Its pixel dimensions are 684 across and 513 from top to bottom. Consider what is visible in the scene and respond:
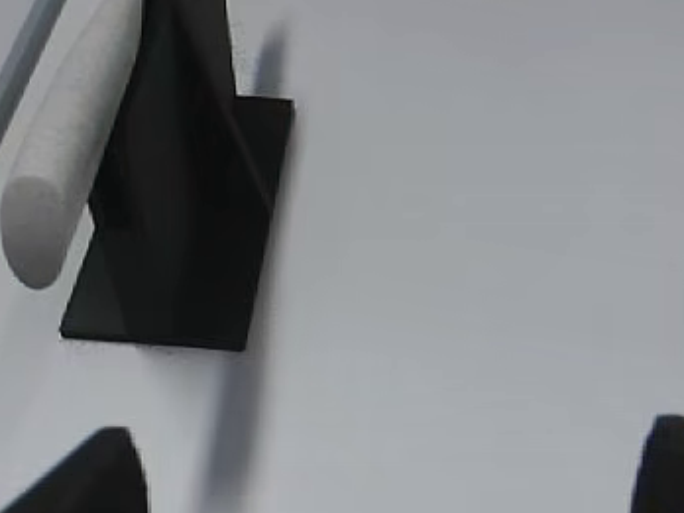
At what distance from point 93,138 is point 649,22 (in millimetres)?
378

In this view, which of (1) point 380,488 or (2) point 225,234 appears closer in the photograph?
(1) point 380,488

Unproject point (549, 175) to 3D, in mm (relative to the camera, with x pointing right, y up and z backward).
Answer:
(104, 41, -482)

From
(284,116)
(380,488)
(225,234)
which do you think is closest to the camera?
(380,488)

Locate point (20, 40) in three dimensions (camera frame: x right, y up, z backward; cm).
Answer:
(-17.1, 11.5, -53.8)

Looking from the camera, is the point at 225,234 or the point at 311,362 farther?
the point at 225,234

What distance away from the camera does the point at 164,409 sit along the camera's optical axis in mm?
398

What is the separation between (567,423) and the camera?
0.39m

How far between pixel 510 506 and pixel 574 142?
0.21 m

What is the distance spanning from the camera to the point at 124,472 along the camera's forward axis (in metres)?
0.11

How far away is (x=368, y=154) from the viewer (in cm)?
49.3

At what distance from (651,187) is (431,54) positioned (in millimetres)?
147

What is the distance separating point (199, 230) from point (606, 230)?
0.19m

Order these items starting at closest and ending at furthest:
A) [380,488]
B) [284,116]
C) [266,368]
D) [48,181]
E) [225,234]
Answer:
[48,181]
[380,488]
[266,368]
[225,234]
[284,116]

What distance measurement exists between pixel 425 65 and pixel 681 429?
447 mm

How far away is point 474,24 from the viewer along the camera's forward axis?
55.9 centimetres

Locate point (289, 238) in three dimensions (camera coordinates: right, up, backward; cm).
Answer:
(-2.4, 0.8, -45.6)

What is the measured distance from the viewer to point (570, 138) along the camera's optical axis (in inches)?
19.66

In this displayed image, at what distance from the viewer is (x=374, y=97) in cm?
52.0

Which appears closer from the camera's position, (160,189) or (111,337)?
(160,189)

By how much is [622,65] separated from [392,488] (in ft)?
0.95

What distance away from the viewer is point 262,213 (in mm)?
459

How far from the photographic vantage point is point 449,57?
541 mm
